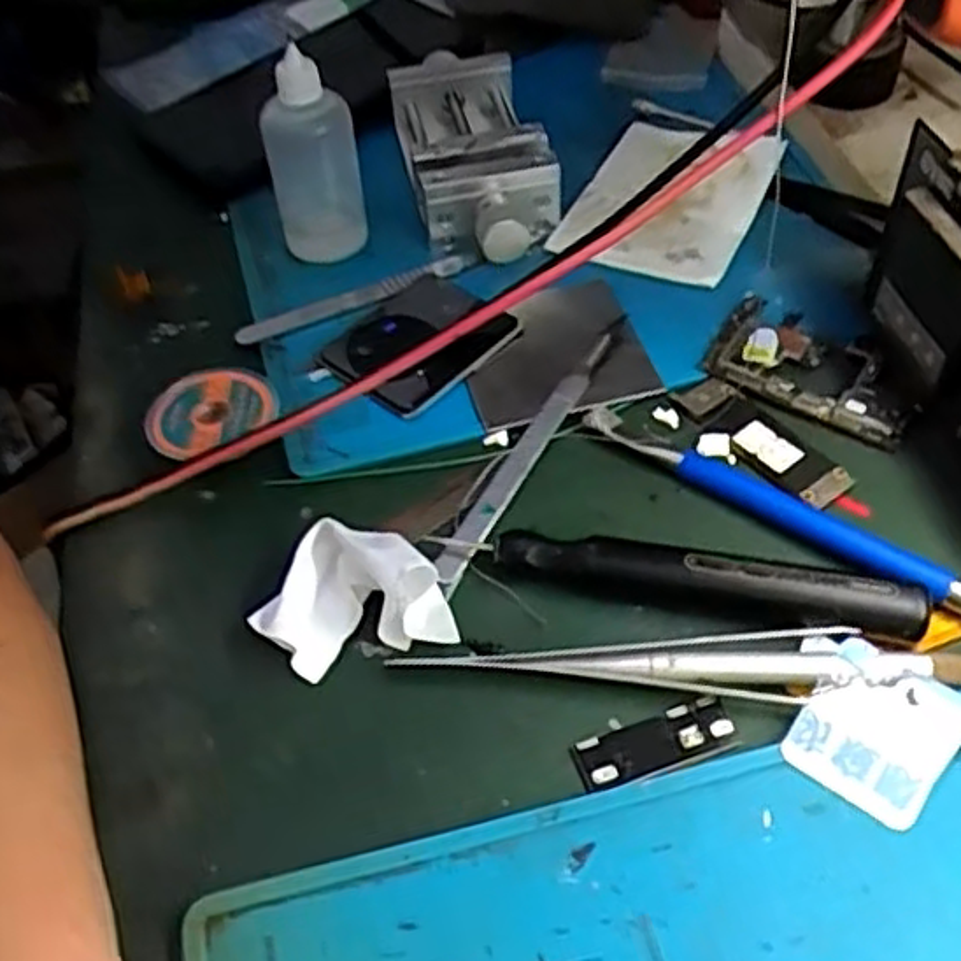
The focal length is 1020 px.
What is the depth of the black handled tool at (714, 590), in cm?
29.8
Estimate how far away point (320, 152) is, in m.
0.387
